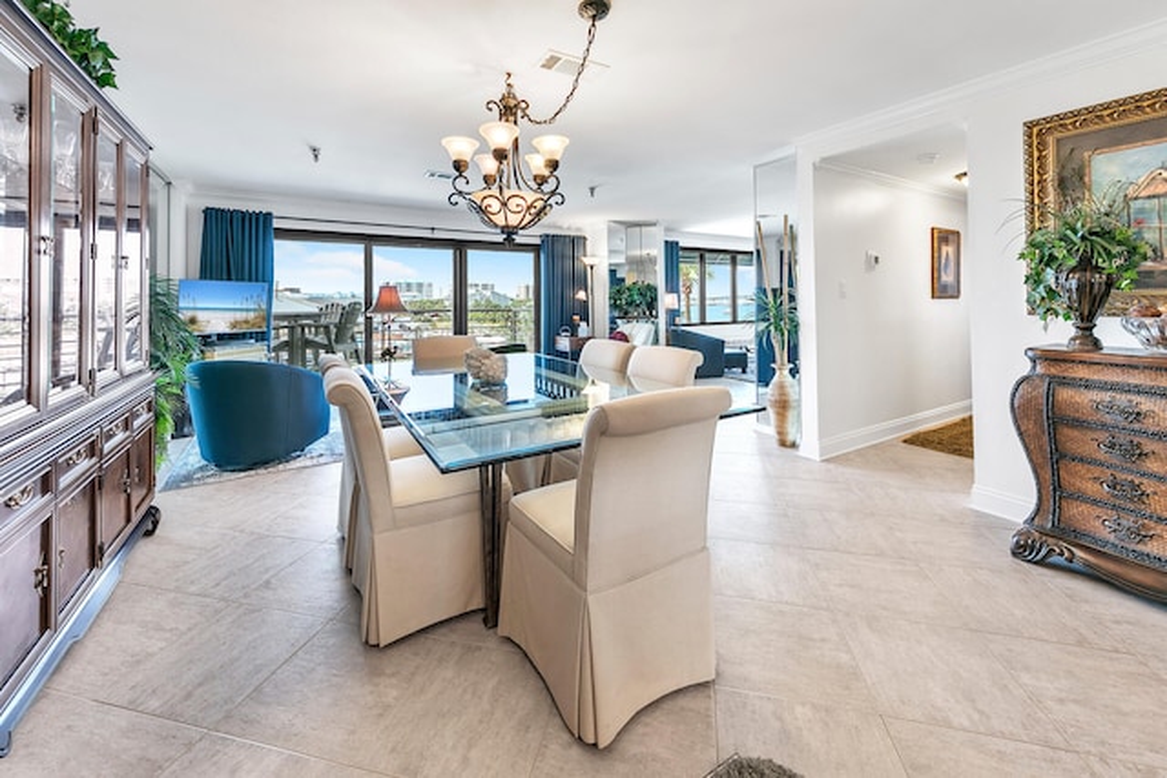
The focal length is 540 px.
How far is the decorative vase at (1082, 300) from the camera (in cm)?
230.5
